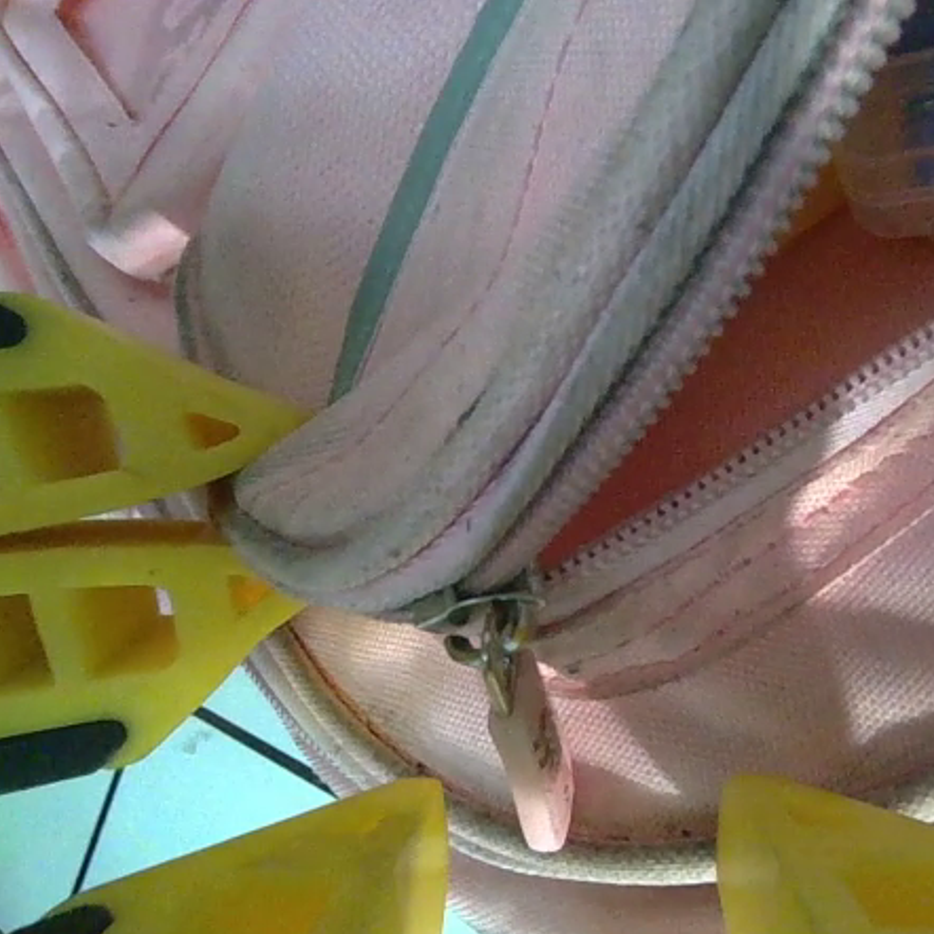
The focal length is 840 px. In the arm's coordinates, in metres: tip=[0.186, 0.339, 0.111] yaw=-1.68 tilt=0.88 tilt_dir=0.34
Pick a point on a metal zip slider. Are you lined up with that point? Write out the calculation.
Metal zip slider: pixel (522, 725)
Spot straight below the gripper: (635, 815)
Gap right in the image: about -0.004 m
Gap up in the image: about 0.010 m
Image right, in the arm's axes = (cos(yaw), sin(yaw)) = (cos(-1.68), sin(-1.68)) = (-0.109, -0.994)
Image up, in the arm's axes = (-sin(yaw), cos(yaw)) = (0.994, -0.109)
Move = gap right * image right + gap up * image up = -0.004 * (-0.109, -0.994) + 0.010 * (0.994, -0.109) = (0.010, 0.003) m
New position = tip + move = (0.186, 0.339) + (0.010, 0.003) = (0.196, 0.342) m
Length of the move = sqrt(0.010^2 + 0.003^2) = 0.010 m
Lined up (within 0.02 m)? 0.010 < 0.02, so yes
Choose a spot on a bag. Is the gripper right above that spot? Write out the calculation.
Bag: pixel (842, 510)
Spot straight below the gripper: (635, 815)
Gap right in the image: about 0.031 m
Gap up in the image: about 0.034 m
Image right, in the arm's axes = (cos(yaw), sin(yaw)) = (cos(-1.68), sin(-1.68)) = (-0.109, -0.994)
Image up, in the arm's axes = (-sin(yaw), cos(yaw)) = (0.994, -0.109)
Move = gap right * image right + gap up * image up = 0.031 * (-0.109, -0.994) + 0.034 * (0.994, -0.109) = (0.030, -0.035) m
New position = tip + move = (0.186, 0.339) + (0.030, -0.035) = (0.216, 0.304) m
Length of the move = sqrt(0.030^2 + (-0.035)^2) = 0.046 m
Lined up (within 0.02 m)? 0.046 >= 0.02, so no
